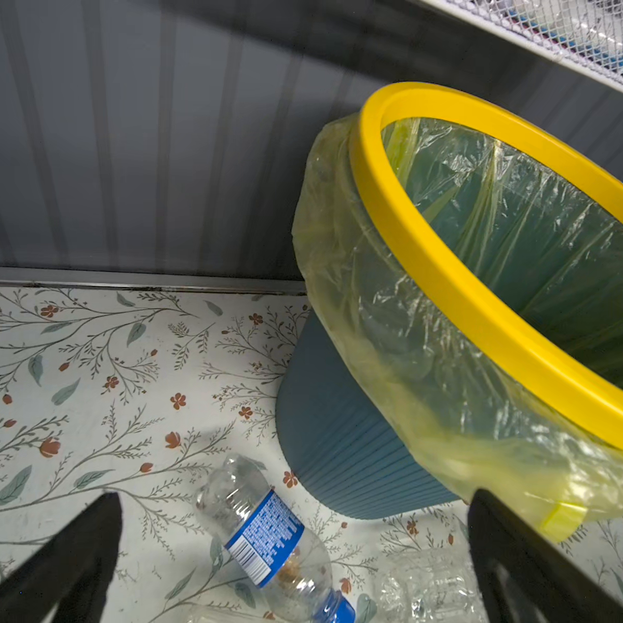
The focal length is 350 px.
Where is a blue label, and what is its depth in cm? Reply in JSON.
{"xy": [263, 543], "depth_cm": 27.7}
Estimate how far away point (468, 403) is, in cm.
13.4
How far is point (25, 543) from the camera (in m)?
0.28
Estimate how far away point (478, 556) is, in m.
0.09
